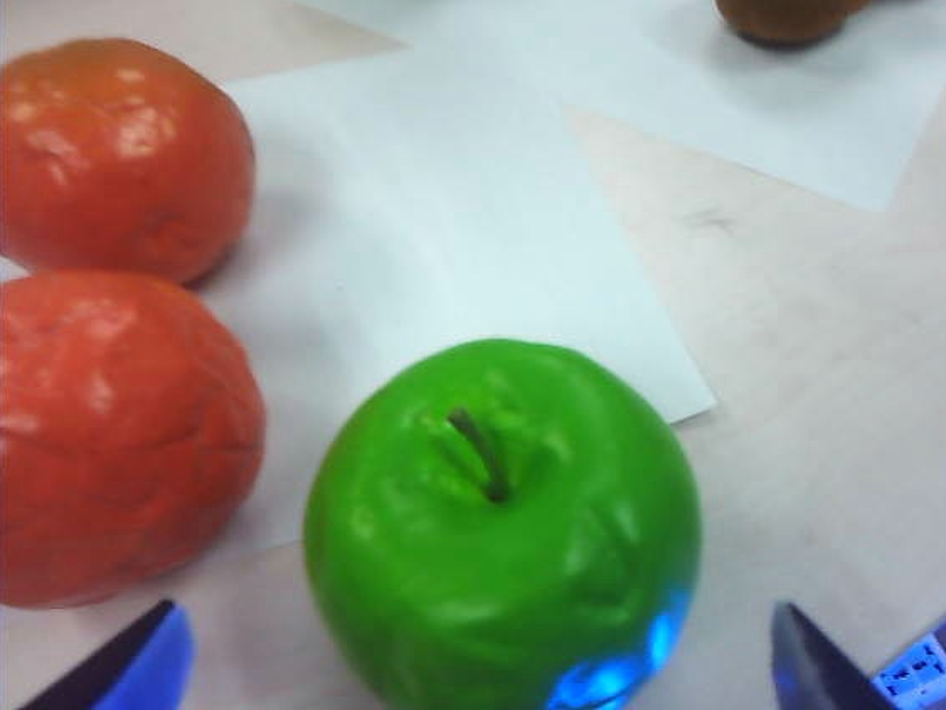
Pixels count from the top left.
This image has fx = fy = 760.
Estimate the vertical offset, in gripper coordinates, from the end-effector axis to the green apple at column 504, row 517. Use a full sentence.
The TCP, moving up or down in gripper coordinates to center on the green apple at column 504, row 517, needs to go 0.8 inches down.

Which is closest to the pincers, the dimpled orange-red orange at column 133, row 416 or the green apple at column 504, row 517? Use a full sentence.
Of the dimpled orange-red orange at column 133, row 416 and the green apple at column 504, row 517, the one closer to the gripper's fingertips is the green apple.

